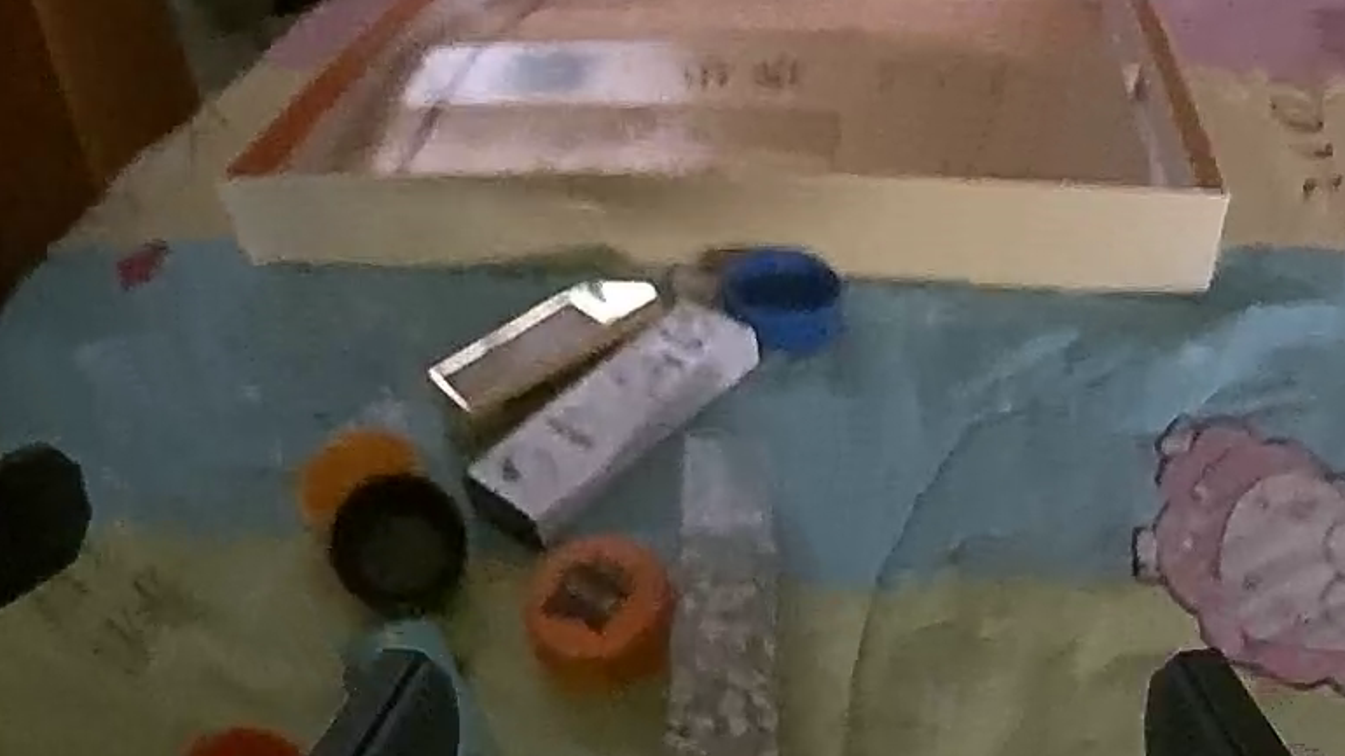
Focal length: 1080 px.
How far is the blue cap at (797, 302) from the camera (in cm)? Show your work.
Real span: about 3.1 cm
Edges: (722, 302), (842, 302)
Span in the image = 842 - 722 = 120 px
Depth = focal length * real span / span in the image = 1080 * 3.1 / 120 = 27.9 cm
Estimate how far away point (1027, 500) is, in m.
0.235
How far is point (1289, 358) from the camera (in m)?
0.267
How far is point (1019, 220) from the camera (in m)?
0.279
